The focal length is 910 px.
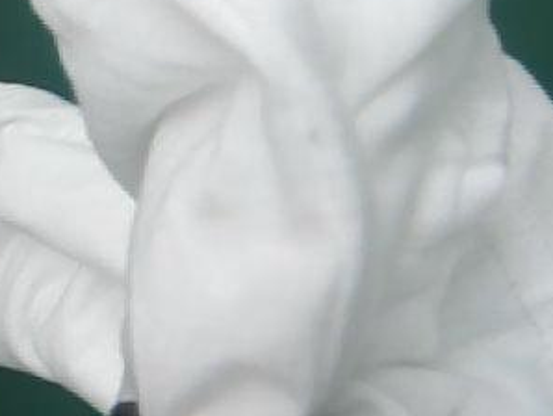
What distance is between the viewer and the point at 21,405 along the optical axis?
1.316 ft

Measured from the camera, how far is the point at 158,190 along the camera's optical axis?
119 millimetres

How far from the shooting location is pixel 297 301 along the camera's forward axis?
4.31 inches

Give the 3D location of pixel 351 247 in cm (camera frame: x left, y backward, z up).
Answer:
(-0.9, -11.1, -0.5)

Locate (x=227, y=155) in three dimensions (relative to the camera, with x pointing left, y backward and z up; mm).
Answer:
(6, -115, 7)

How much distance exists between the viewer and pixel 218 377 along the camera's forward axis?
10.7cm

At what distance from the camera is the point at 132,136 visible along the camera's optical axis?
4.97 inches

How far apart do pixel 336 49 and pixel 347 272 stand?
0.03 metres

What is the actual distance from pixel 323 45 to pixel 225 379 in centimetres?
4.2

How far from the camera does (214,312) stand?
0.11 metres

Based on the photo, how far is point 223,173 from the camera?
0.378ft

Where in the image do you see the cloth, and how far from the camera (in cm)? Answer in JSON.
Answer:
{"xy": [329, 177], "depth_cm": 11.1}

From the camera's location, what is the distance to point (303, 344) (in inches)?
4.27
